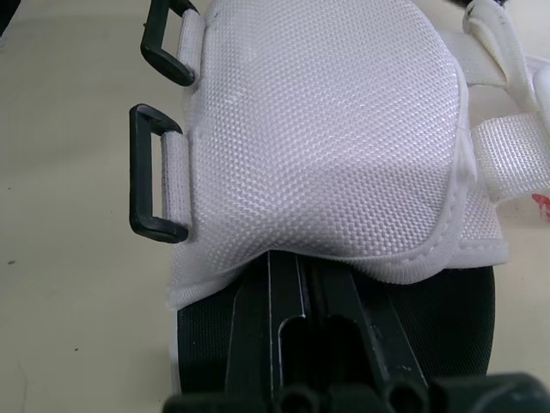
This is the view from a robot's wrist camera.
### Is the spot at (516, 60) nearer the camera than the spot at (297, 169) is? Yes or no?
No.

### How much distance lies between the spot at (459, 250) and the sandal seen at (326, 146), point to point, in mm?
Approx. 42 millimeters.

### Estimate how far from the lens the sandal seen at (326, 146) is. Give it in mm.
Approx. 75 millimeters.

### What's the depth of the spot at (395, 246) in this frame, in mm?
Approx. 72 millimeters.

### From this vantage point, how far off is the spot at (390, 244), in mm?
Approx. 72 millimeters.

